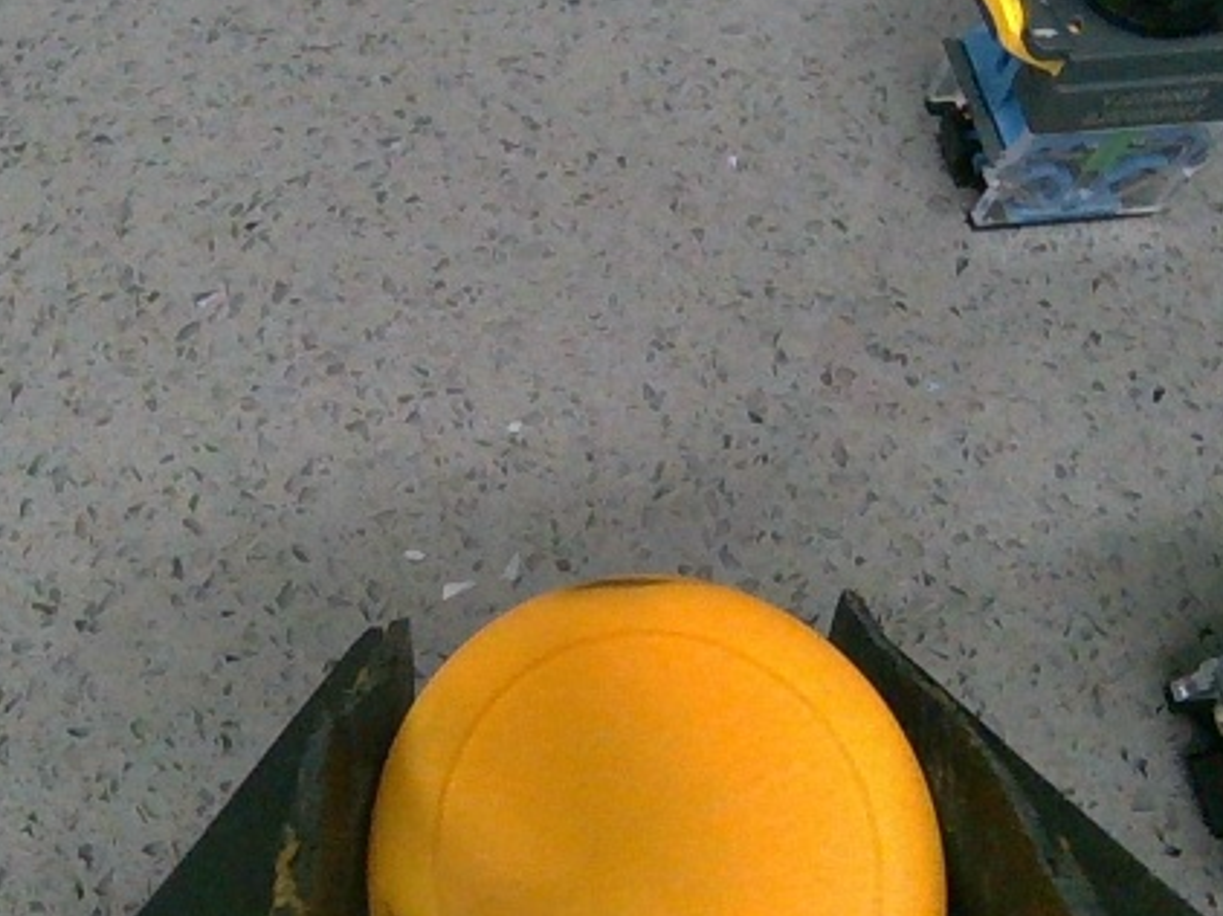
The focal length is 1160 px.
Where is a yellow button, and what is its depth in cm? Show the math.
Location: (653, 868)
Opposite edges: (372, 831), (937, 831)
Span in pixels = 937 - 372 = 565 px
Actual span: about 3.7 cm
Depth = focal length * actual span / span in pixels = 1160 * 3.7 / 565 = 7.6 cm
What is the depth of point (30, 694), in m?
0.15
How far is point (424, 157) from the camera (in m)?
0.20
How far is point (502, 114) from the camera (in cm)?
20.0
